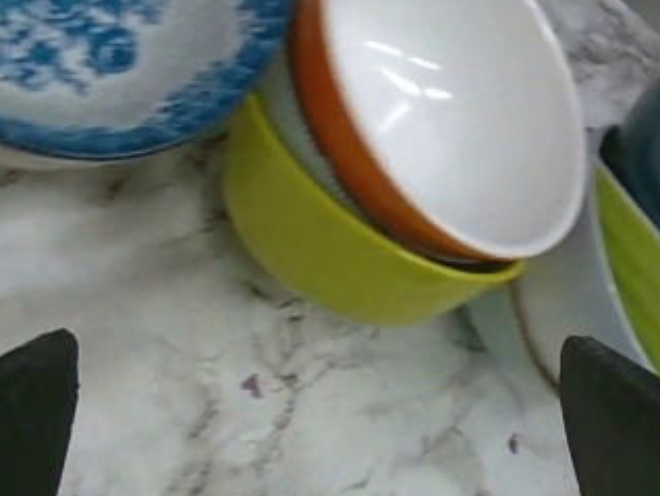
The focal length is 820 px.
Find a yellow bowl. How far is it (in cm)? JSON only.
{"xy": [312, 245], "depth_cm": 24.0}
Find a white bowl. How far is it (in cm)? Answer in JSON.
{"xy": [445, 54], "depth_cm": 29.1}
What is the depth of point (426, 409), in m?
0.353
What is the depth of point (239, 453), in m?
0.288
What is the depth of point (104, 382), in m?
0.259
